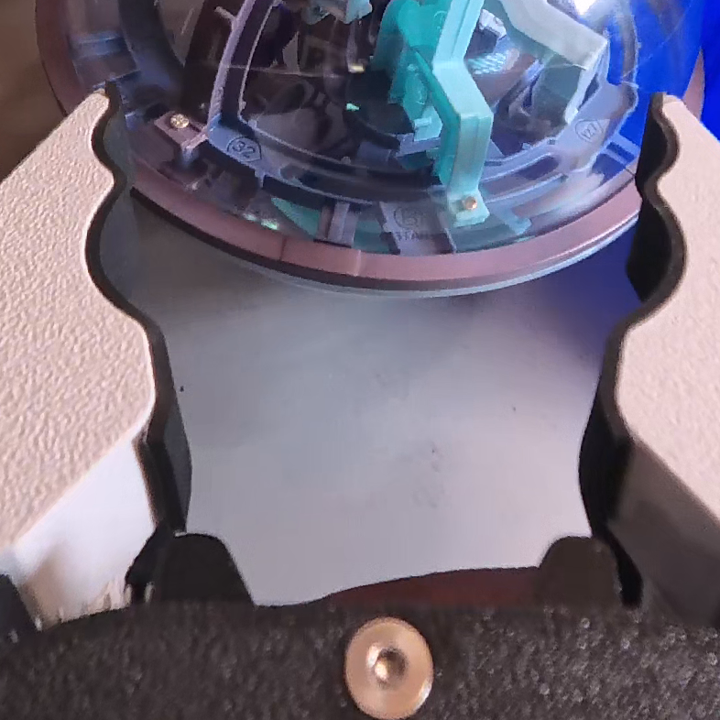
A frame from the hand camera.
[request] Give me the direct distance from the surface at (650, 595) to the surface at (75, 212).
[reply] 81 mm
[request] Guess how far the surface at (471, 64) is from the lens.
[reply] 117 mm
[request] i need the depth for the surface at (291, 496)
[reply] 208 mm
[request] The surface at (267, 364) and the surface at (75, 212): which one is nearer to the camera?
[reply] the surface at (75, 212)
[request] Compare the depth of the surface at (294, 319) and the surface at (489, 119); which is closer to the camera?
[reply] the surface at (489, 119)
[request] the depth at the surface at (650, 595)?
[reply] 85 mm
